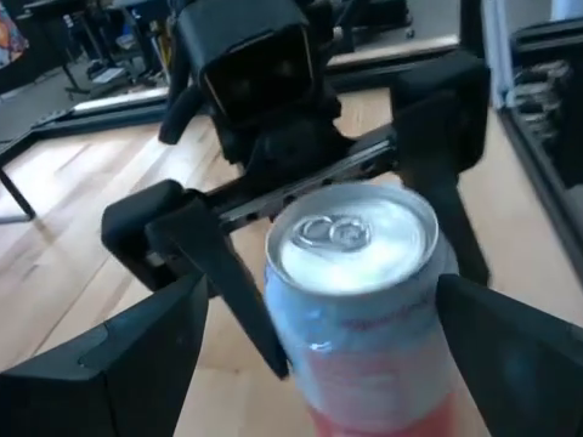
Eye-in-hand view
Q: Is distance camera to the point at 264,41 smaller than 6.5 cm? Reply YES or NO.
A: NO
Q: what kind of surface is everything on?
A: it's a light wooden tabletop with visible planks and a dark frame around its edges.
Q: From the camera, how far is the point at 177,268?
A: 17.5 cm
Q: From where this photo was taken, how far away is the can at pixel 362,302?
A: 10.3 cm
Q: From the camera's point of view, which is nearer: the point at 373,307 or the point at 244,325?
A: the point at 373,307
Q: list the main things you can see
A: a drink can, black robot grippers, a wooden table
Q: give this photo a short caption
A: two black robot grippers meet around an unopened drink can.
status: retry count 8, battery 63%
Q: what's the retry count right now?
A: 8
